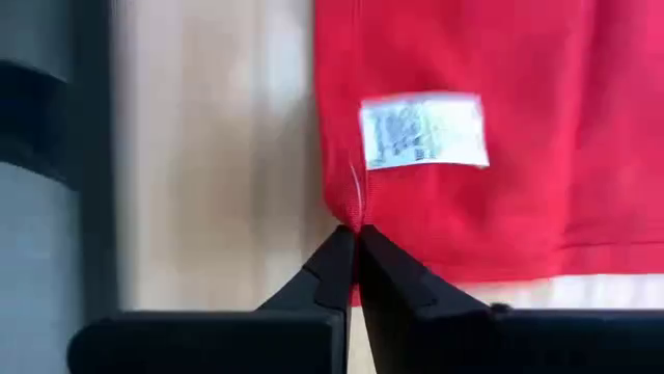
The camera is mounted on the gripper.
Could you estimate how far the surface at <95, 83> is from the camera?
11.7 centimeters, roughly.
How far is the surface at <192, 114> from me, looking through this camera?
It's roughly 12.2 centimeters from the lens.
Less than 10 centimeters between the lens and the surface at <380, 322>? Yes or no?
Yes
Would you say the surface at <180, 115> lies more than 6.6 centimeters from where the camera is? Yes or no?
Yes
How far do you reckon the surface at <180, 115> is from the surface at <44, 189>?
I get 5.5 centimeters.
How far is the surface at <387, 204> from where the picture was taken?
The depth is 12.8 centimeters.
